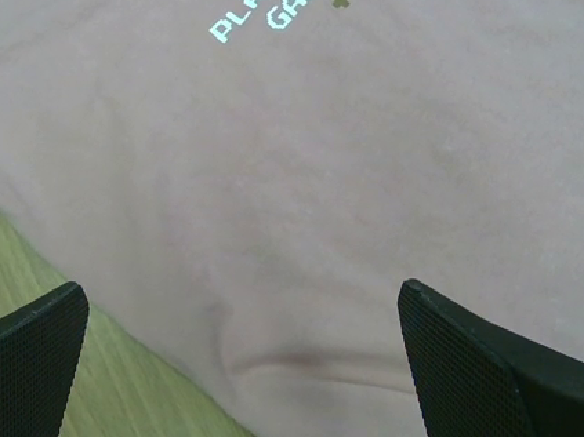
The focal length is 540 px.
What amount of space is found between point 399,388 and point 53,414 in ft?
0.581

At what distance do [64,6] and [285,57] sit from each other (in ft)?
0.434

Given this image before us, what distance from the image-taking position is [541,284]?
0.883ft

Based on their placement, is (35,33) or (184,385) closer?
(184,385)

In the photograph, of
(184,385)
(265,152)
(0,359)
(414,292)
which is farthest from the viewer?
(265,152)

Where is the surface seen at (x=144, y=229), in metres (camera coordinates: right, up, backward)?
(-0.076, -0.006, -0.276)

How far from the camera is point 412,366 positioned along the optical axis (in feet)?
0.463

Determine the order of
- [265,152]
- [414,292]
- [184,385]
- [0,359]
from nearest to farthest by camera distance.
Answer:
[0,359] < [414,292] < [184,385] < [265,152]

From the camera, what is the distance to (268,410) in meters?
0.257

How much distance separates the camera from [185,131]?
0.942 ft

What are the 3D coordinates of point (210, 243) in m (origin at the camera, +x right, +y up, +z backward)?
(-0.042, -0.013, -0.274)

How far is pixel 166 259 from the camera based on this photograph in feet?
0.895

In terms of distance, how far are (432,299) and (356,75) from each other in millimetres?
191

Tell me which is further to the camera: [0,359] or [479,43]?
[479,43]

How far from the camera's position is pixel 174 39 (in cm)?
29.9

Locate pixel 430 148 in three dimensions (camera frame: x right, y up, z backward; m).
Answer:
(0.071, 0.036, -0.284)

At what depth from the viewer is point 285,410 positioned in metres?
0.257

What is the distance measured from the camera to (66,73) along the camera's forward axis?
0.295 meters

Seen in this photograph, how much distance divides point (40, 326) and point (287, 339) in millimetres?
161

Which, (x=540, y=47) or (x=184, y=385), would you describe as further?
(x=540, y=47)

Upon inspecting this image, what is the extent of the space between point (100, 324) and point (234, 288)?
70mm

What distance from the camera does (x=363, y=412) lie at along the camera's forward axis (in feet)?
0.843

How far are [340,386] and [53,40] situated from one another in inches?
9.63
